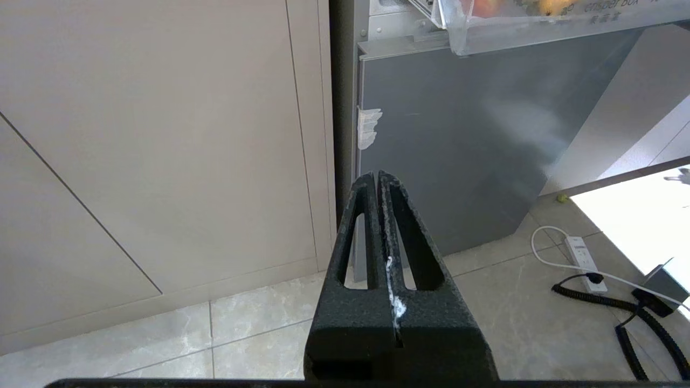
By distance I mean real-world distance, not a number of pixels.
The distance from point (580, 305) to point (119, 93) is 132 cm.
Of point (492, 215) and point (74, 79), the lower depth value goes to point (74, 79).
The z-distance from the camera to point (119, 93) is 54 cm.
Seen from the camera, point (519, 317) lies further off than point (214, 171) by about 34 cm.
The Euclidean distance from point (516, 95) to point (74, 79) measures 78 cm.
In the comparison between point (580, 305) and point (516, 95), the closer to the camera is point (516, 95).
